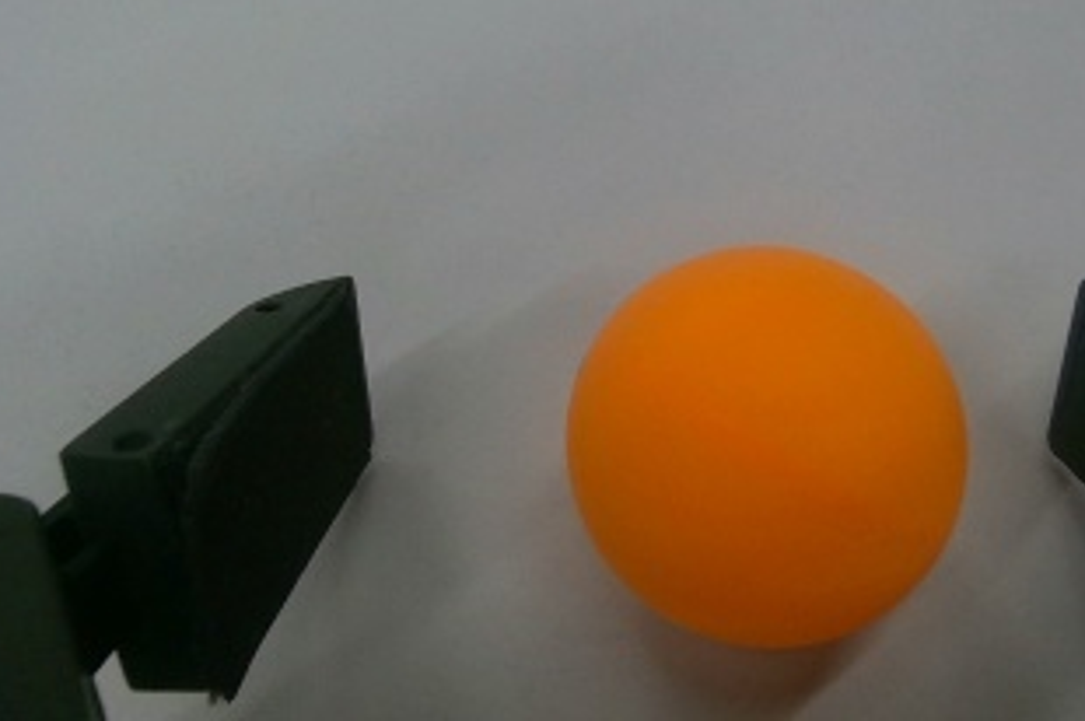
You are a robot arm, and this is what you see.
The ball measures 3.9 cm across.
